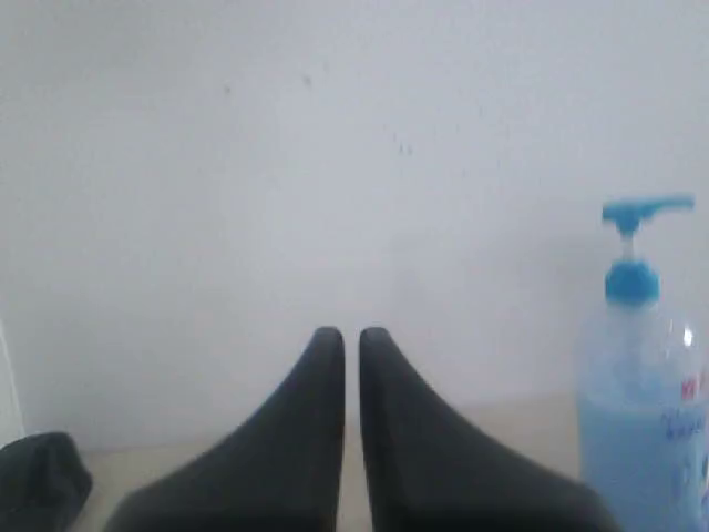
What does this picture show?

Two dark gripper fingers point toward a plain white wall, with a clear pump bottle of blue liquid on the right and a dark object at the lower left.

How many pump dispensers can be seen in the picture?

There is one pump dispenser.

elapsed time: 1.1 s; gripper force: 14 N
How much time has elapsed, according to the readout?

The elapsed time is 1.1 s.

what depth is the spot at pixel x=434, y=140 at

Maybe 61.2 centimeters.

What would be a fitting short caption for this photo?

Gripper facing a white wall beside a pump bottle

